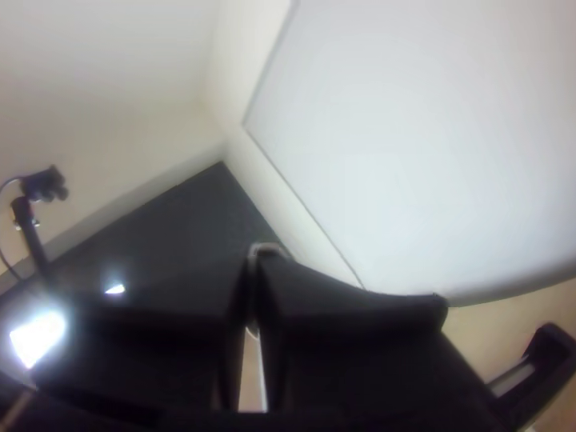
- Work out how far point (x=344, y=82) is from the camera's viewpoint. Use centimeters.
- 88.9 cm
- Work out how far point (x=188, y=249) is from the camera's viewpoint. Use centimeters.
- 176.5 cm
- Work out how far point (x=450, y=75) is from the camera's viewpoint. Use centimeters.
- 59.0 cm
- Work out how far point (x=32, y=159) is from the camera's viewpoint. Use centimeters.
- 98.8 cm
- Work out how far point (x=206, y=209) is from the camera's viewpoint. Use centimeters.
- 189.7 cm
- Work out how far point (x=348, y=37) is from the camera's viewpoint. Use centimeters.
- 75.1 cm
